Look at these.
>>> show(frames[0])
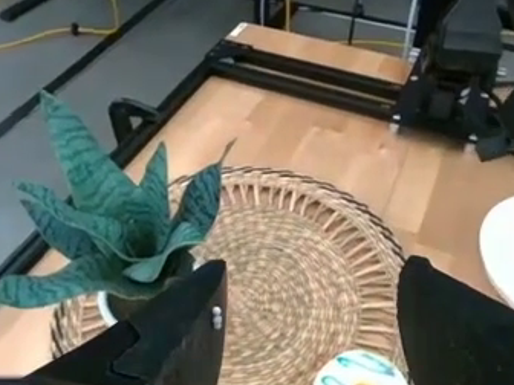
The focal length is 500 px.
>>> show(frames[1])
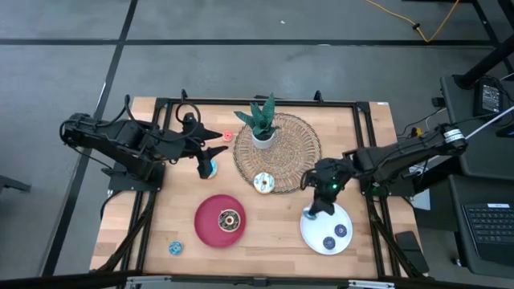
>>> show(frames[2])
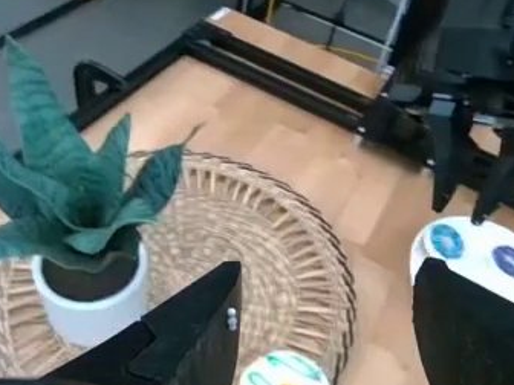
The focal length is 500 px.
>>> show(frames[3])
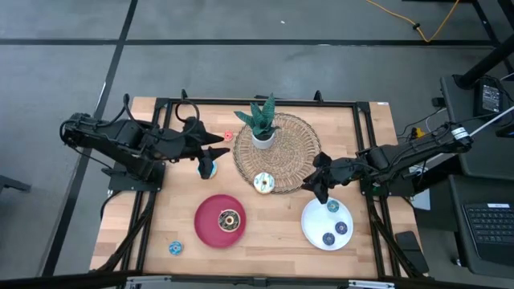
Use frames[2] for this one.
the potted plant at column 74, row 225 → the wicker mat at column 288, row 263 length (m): 0.26
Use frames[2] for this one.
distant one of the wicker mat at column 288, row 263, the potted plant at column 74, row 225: wicker mat
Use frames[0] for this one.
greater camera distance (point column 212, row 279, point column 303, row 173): point column 303, row 173
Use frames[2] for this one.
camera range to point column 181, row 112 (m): 0.71
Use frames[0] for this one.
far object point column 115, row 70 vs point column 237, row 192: point column 115, row 70
